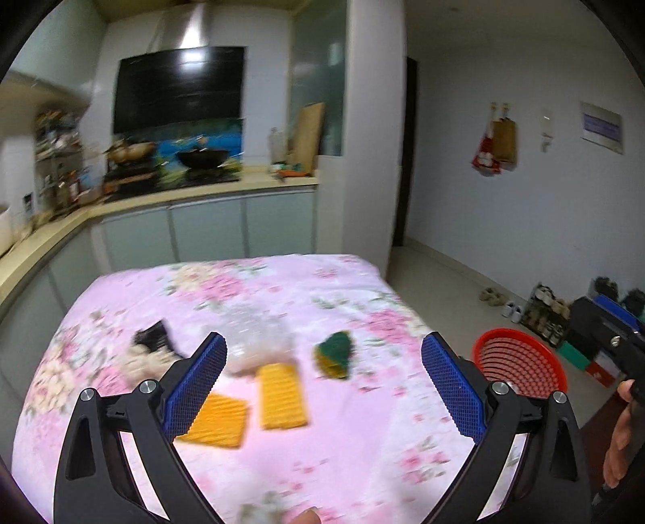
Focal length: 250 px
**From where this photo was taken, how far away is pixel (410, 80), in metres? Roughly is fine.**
1.80 m

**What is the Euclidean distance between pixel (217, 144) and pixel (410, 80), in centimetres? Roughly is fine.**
190 cm

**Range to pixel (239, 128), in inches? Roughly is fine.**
55 in

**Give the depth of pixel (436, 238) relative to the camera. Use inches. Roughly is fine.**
88 in

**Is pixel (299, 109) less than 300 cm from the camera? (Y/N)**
Y

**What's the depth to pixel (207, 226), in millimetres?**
1067 mm

